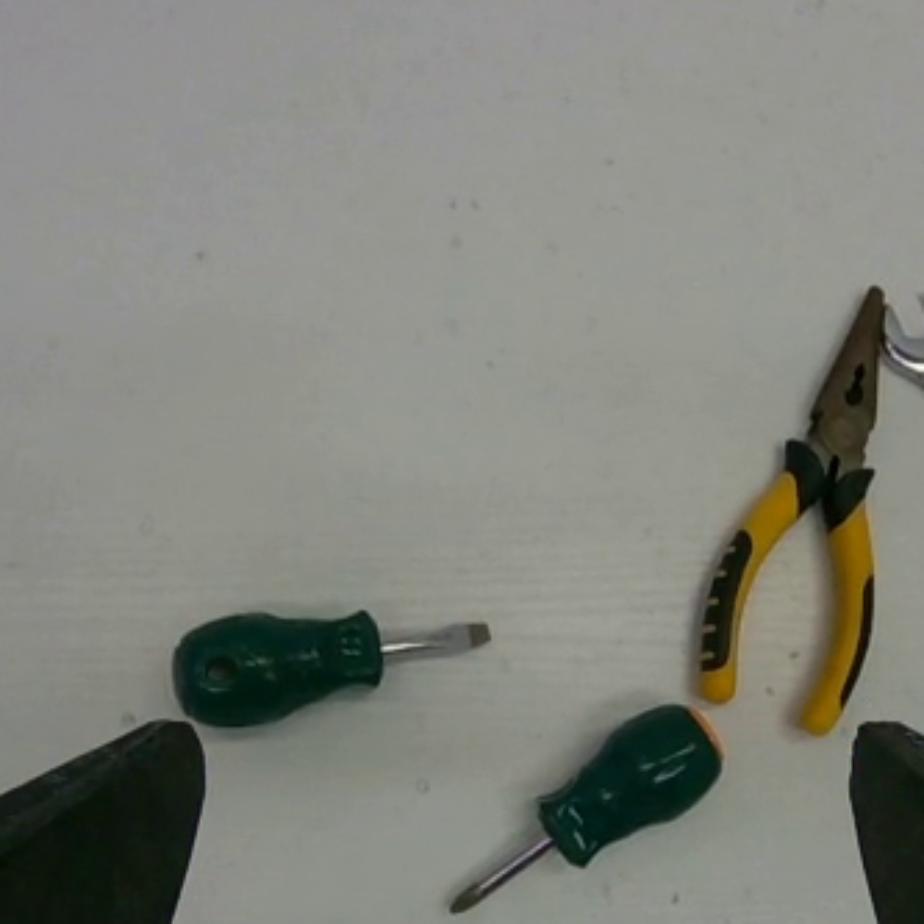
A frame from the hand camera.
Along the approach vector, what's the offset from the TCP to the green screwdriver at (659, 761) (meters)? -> Roughly 0.093 meters ahead of the tips.
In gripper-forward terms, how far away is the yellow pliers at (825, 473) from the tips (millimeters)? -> Roughly 194 millimeters.
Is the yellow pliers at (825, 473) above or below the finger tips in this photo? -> In the photo, the yellow pliers at (825, 473) is above the finger tips.
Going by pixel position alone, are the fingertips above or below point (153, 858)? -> The fingertips appear above point (153, 858) in the image.
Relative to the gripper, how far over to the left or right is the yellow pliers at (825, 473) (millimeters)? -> Looks like 96 millimeters to the right.
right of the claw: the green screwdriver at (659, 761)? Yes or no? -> Yes.
